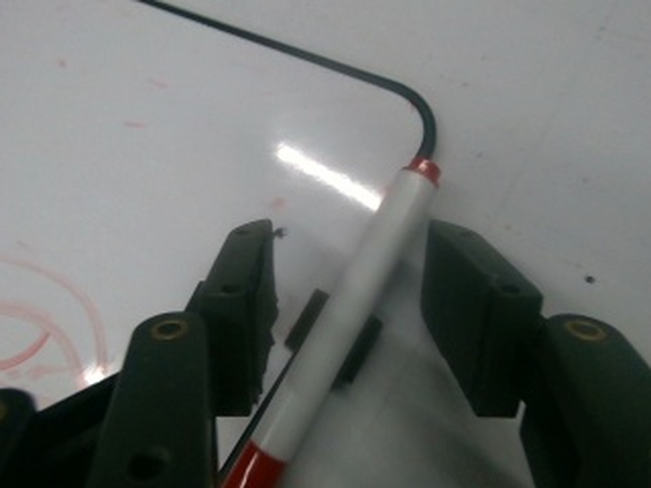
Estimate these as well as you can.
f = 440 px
1. distance from camera to pixel x=178, y=295?
A. 81mm
B. 120mm
B
2. How much is the distance from pixel x=190, y=316 to pixel x=228, y=265?
13mm
3. Is it pixel x=47, y=385 or pixel x=255, y=308 that's farther from the camera?
A. pixel x=47, y=385
B. pixel x=255, y=308
A
